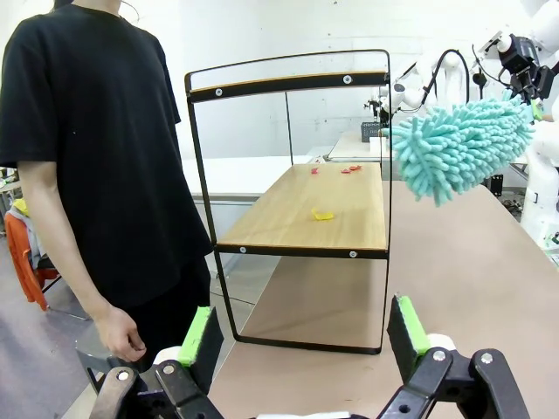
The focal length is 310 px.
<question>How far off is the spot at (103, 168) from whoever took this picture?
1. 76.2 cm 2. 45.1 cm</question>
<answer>2. 45.1 cm</answer>
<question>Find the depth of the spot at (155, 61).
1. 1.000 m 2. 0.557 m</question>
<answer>2. 0.557 m</answer>
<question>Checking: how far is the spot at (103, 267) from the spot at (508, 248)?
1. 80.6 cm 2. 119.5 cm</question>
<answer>1. 80.6 cm</answer>
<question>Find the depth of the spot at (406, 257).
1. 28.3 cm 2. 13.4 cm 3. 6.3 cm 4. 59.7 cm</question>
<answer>4. 59.7 cm</answer>
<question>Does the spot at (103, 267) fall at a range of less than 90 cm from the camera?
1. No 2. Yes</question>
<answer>2. Yes</answer>
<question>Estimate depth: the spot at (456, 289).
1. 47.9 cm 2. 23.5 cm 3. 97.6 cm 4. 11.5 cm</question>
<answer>1. 47.9 cm</answer>
